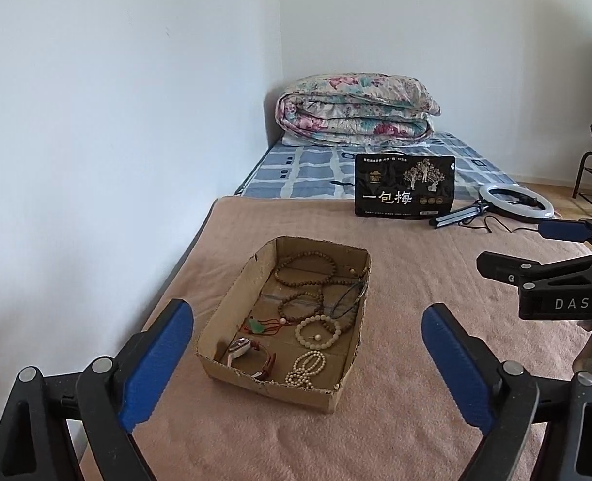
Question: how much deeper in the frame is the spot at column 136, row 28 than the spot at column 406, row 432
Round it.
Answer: 7 centimeters.

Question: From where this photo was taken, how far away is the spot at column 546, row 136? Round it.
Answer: 148 centimeters.

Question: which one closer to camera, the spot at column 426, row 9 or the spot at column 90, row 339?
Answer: The spot at column 90, row 339.

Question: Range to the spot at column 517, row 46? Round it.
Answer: 121 centimeters.

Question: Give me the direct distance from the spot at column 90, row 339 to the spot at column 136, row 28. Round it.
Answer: 47 centimeters.

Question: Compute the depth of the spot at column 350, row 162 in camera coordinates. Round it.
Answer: 107 centimeters.

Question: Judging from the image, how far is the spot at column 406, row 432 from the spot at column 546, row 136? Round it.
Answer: 227 centimeters.

